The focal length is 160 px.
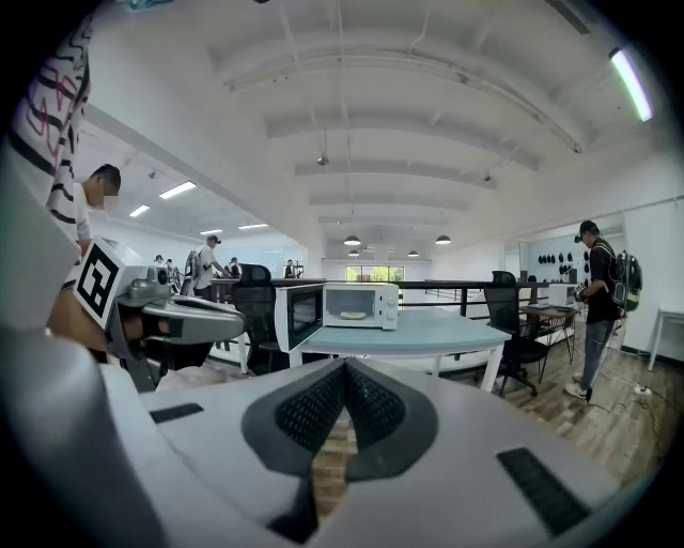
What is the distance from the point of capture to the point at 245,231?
17.044ft

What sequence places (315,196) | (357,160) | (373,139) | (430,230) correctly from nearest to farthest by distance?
(373,139), (357,160), (315,196), (430,230)

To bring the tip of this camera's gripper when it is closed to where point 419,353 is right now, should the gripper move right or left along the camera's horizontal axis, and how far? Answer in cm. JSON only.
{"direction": "right", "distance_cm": 35.4}

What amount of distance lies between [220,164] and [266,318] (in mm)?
2065

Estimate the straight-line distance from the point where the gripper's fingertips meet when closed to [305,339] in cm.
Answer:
65.6

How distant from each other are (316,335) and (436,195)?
532.0 cm

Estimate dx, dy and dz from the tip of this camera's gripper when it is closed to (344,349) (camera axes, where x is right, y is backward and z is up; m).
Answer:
(0.008, -0.596, -0.282)

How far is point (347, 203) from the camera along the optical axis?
476.8cm

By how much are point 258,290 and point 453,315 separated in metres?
1.647

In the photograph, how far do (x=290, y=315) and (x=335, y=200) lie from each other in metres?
4.842

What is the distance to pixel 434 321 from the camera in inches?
40.40

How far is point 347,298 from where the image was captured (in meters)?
1.103

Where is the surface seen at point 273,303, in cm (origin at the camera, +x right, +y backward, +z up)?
(-60.8, -129.7, -22.9)

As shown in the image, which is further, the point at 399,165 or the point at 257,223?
the point at 257,223

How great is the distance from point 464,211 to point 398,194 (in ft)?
8.179

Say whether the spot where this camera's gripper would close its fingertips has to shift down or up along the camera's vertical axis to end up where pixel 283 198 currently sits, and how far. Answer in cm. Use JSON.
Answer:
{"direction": "up", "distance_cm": 183.9}

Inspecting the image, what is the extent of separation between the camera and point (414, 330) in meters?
0.861

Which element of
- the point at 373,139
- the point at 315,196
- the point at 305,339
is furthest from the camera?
the point at 315,196

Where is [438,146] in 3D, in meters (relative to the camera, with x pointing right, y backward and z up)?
(1.905, -2.463, 2.638)

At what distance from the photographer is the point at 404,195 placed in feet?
14.622

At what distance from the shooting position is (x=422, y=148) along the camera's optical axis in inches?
103.29

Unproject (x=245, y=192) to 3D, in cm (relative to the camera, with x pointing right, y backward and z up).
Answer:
(-156.3, -214.0, 132.8)

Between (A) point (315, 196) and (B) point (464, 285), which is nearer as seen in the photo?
(B) point (464, 285)

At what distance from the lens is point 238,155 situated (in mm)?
1792

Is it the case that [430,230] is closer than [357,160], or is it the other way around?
[357,160]

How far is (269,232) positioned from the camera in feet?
17.144

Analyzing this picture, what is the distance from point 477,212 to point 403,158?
334.2cm
